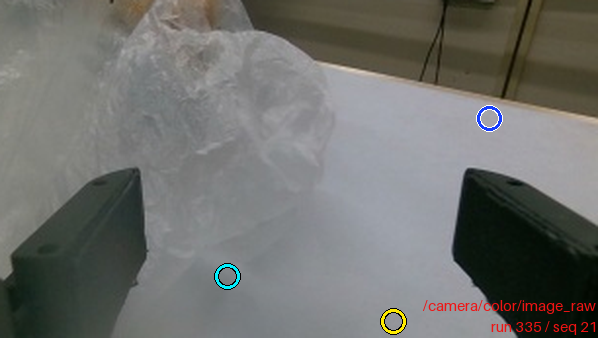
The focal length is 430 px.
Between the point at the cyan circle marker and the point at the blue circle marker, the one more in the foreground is the point at the cyan circle marker.
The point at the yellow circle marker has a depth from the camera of 21.2 cm.
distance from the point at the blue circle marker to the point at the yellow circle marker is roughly 27.1 cm
